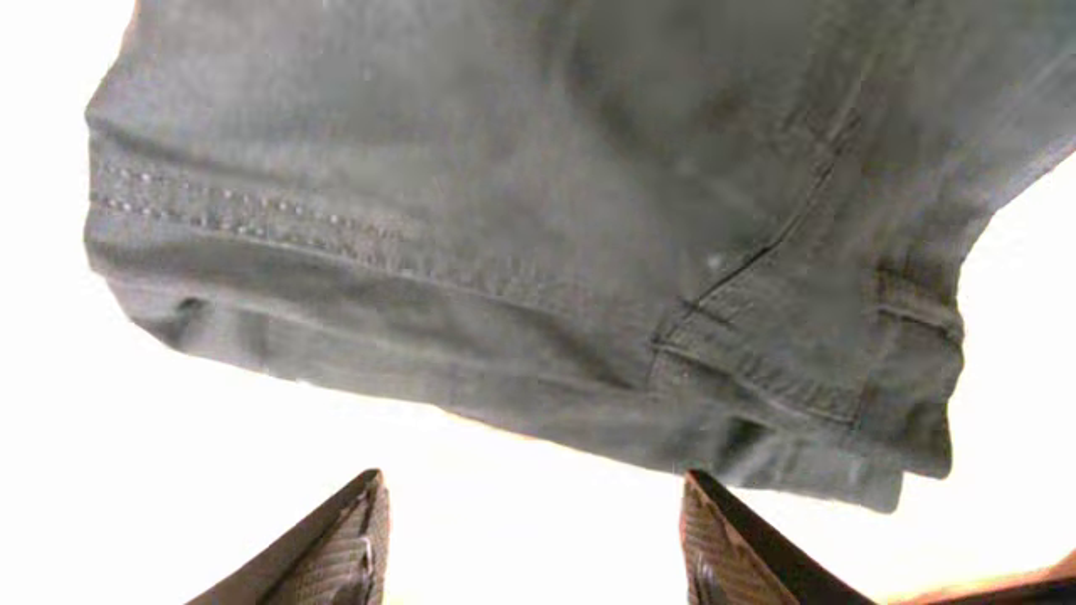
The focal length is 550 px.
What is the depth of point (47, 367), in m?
0.156
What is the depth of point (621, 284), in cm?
18.9
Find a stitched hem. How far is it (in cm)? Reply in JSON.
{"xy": [254, 220], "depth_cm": 15.0}
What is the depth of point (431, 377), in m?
0.189
